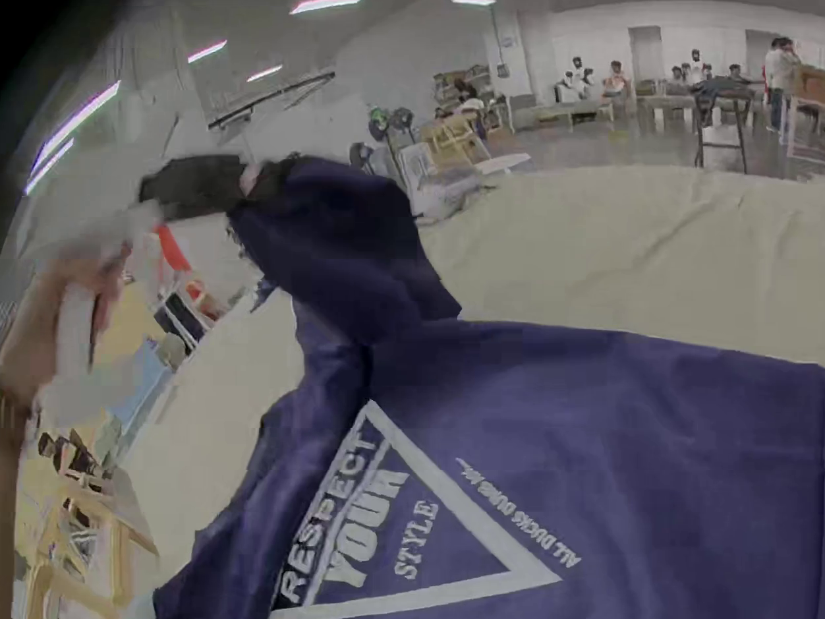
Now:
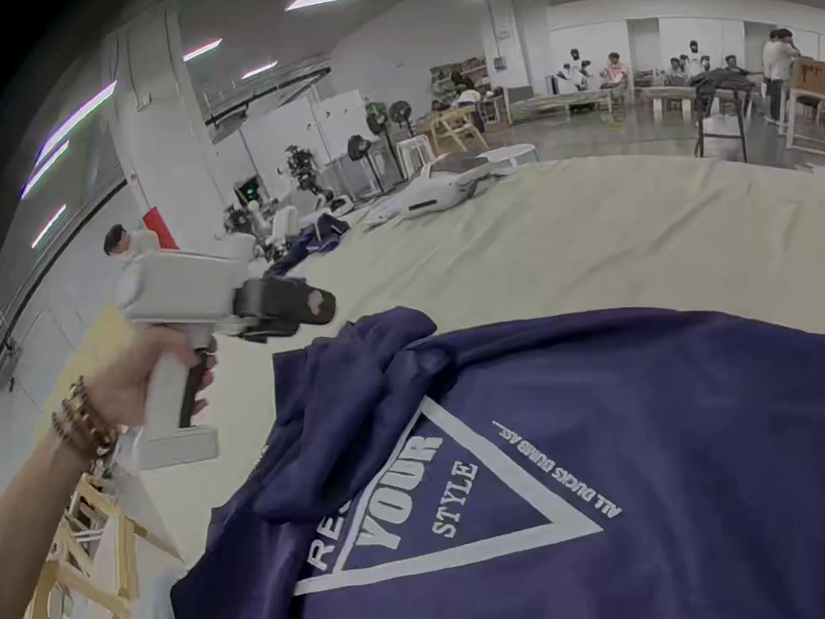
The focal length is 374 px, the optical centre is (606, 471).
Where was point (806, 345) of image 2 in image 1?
[790, 376]
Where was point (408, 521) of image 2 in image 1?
[372, 560]
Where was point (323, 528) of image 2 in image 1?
[294, 560]
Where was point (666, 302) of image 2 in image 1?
[644, 327]
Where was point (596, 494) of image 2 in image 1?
[555, 541]
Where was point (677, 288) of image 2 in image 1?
[658, 311]
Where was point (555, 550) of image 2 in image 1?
[512, 599]
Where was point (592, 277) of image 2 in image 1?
[570, 299]
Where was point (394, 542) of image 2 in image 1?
[359, 579]
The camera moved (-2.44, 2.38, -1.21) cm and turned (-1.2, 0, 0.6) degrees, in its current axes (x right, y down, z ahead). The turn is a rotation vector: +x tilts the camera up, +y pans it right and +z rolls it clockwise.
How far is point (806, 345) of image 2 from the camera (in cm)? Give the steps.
In image 1: (790, 376)
Lens distortion: too large to triangulate
Depth by eye ≈ 26.2 cm
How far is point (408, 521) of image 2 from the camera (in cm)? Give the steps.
In image 1: (372, 560)
Lens distortion: too large to triangulate
Depth by eye ≈ 24.4 cm
